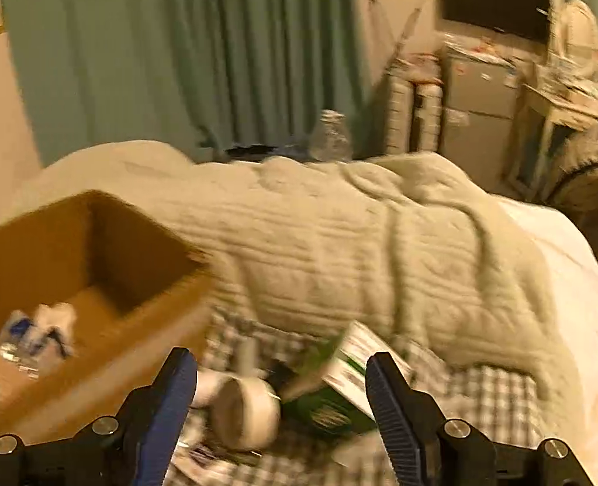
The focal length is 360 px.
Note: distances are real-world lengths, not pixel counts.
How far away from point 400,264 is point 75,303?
0.428 metres

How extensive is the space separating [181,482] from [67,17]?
4.185ft

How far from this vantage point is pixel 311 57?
1.954 meters

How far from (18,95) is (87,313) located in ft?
2.553

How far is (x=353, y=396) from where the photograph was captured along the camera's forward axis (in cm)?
27.8

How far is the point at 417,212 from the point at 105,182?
2.000 feet

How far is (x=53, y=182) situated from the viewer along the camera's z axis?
69.3 centimetres

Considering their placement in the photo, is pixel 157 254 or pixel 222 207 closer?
pixel 157 254

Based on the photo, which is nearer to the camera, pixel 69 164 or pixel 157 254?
pixel 157 254

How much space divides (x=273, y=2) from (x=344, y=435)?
2.193 metres

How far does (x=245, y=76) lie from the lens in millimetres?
2086

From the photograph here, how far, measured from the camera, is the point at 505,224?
438 mm

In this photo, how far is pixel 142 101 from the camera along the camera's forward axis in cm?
134.8

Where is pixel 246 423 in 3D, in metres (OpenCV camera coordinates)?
(-0.047, 0.168, 0.304)

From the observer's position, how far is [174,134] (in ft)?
5.450

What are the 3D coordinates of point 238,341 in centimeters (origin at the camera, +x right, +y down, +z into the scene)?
(-7.5, 12.2, 43.2)

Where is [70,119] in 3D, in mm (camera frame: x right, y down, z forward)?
(-734, -417, 953)

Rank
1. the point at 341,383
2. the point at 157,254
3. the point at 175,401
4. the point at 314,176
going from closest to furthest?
the point at 175,401
the point at 341,383
the point at 157,254
the point at 314,176

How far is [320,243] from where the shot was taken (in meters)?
0.449

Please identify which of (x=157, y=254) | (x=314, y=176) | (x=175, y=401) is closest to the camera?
(x=175, y=401)

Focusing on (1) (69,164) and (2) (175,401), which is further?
(1) (69,164)

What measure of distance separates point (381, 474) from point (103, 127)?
4.369 feet

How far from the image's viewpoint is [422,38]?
5.874ft
